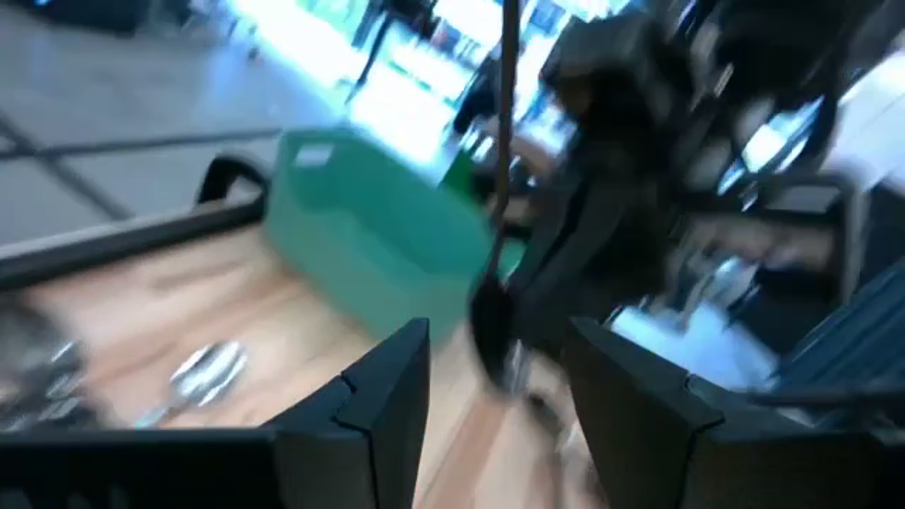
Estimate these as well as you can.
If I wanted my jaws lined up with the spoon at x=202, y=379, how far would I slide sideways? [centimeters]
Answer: Compared with the fingertips, the spoon at x=202, y=379 sits off to the side by 19.5 cm left.
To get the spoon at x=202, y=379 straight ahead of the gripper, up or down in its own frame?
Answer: For pointing at the spoon at x=202, y=379, the required vertical shift in the gripper's frame is down.
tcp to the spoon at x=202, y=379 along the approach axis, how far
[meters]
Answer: Projected onto the approach axis, the distance from the fingertips to the spoon at x=202, y=379 comes to 0.183 m.
